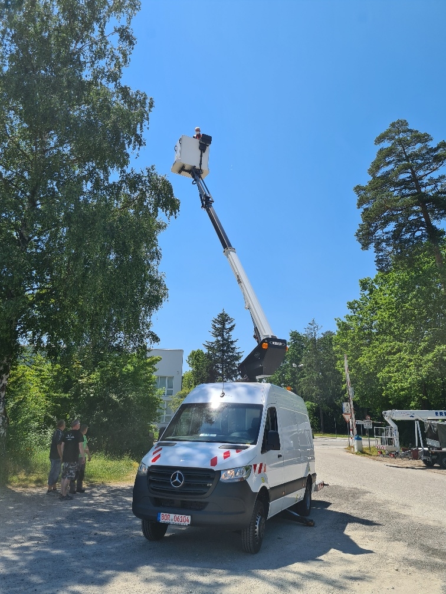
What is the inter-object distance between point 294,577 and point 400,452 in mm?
24343

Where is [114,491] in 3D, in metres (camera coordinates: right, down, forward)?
(-2.89, 5.16, 12.77)

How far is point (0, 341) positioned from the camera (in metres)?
12.7

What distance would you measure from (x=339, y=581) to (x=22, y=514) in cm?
626

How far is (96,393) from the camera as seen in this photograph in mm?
19953

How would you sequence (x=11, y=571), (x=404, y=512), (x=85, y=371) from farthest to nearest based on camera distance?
(x=85, y=371) → (x=404, y=512) → (x=11, y=571)

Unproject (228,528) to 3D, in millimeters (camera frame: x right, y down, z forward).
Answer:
(74, 3060, 6363)

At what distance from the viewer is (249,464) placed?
6.71 m

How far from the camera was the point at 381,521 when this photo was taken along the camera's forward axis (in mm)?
9281

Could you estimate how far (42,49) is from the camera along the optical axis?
14195 millimetres

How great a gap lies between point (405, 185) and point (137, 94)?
818 inches

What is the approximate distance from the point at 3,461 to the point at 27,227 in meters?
6.12

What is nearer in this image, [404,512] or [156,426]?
[404,512]

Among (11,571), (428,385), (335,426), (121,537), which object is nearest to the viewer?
(11,571)

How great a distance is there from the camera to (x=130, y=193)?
1605 centimetres

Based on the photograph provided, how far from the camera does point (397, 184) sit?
3122cm

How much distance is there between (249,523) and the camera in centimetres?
646

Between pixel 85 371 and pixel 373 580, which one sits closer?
pixel 373 580

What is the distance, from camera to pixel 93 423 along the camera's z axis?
65.2 feet

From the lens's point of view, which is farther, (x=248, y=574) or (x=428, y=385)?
(x=428, y=385)

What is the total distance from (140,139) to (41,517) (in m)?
11.7

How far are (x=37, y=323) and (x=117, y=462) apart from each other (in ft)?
25.3

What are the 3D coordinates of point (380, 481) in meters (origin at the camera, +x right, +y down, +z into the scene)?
(5.34, 6.25, 16.28)
